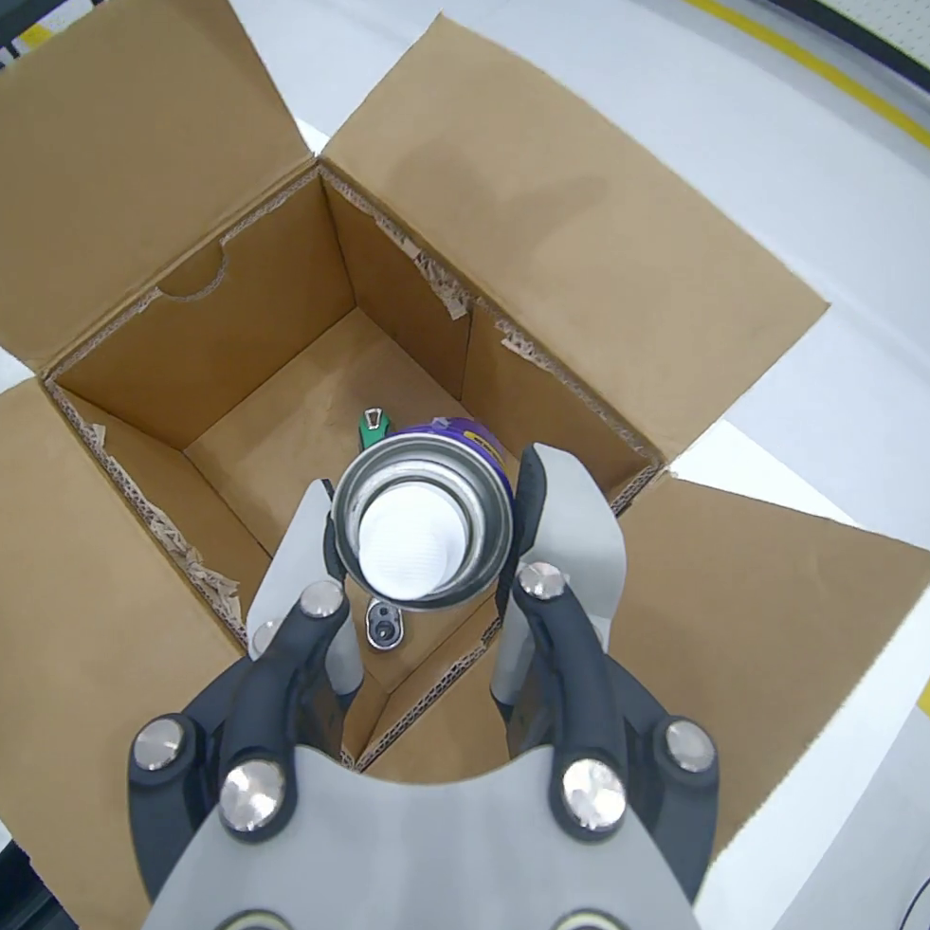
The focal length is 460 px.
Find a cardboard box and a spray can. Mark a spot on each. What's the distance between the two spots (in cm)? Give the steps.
Cardboard box: pixel (123, 207), depth ≈ 25.9 cm
Spray can: pixel (423, 505), depth ≈ 9.8 cm
Difference across the image ≈ 24.3 cm
Depth difference = 25.9 − 9.8 = 16.1 cm
Distance = √(difference across the image² + depth difference²) = √(24.3² + 16.1²) = 29.1 cm
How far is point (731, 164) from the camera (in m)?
1.355
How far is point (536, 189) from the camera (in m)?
0.269
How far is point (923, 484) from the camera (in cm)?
107.4
